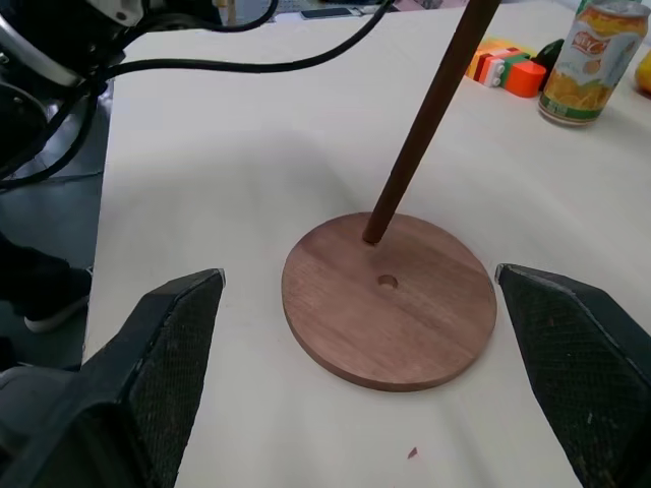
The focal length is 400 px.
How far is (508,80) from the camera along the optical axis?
473mm

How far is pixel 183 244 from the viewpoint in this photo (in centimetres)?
29.5

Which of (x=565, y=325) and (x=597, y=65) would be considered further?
(x=597, y=65)

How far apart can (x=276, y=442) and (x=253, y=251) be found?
0.437 feet

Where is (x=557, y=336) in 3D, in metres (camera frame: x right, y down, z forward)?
(0.046, 0.017, 0.077)

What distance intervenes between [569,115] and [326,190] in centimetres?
27.7

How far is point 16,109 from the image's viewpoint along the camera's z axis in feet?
0.751

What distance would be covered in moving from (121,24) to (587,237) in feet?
1.167

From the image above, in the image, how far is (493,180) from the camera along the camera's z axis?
1.176ft

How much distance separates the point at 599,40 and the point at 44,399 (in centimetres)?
58.0

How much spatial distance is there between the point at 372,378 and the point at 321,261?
8.6 cm

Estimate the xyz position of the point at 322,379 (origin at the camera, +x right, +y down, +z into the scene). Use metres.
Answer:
(0.002, 0.075, 0.226)

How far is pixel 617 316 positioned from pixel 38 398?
393 mm

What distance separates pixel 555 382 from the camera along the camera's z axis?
0.078 m

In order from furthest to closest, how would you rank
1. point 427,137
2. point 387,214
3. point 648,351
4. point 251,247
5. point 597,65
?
point 597,65 > point 251,247 > point 387,214 > point 427,137 > point 648,351

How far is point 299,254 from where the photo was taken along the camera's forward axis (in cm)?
27.4

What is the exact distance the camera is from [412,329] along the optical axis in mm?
237

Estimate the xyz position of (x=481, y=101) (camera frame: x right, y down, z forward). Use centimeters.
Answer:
(18.8, -17.0, 46.2)

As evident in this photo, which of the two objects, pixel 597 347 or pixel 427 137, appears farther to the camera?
pixel 427 137

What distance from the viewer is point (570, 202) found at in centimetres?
34.0

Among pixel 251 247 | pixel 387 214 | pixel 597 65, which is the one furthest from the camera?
pixel 597 65

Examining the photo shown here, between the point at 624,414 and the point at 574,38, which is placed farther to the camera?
the point at 574,38

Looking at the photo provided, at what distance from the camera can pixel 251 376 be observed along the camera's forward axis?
0.226 metres
